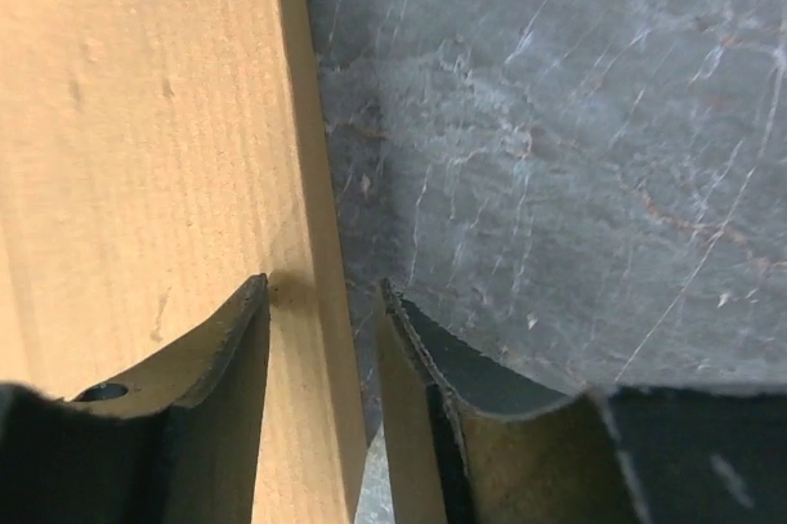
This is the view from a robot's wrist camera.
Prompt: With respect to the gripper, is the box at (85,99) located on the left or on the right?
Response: left

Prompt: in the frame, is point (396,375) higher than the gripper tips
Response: no

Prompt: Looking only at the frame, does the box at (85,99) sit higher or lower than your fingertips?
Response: higher

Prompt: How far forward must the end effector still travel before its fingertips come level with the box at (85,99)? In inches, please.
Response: 2.0 in

